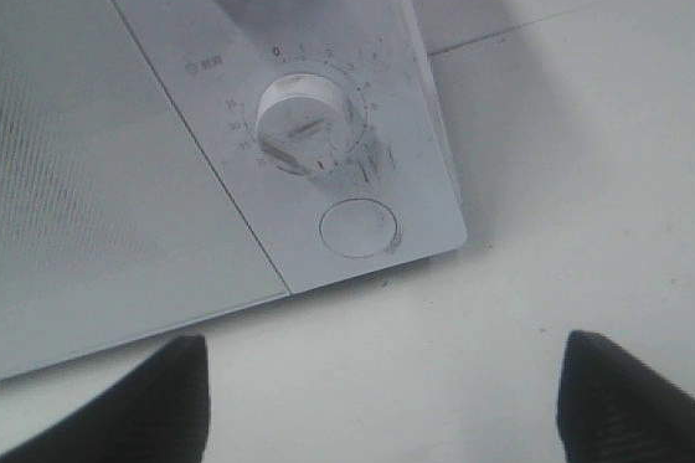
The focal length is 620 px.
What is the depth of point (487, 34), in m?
0.49
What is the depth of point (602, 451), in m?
0.10
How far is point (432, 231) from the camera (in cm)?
28.9
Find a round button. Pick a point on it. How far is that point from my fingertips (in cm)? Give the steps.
Where the fingertips would meet: at (384, 377), depth ≈ 12.0 cm
Round button: at (360, 226), depth ≈ 28.4 cm
Forward = object depth - fingertip depth = 28.4 - 12.0 = 16.4 cm
Right of the fingertips ≈ -1.1 cm
Down from the fingertips ≈ -2.7 cm
Distance = sqrt(forward^2 + right^2 + down^2) = sqrt(16.4^2 + (-1.1)^2 + (-2.7)^2) = 16.7 cm
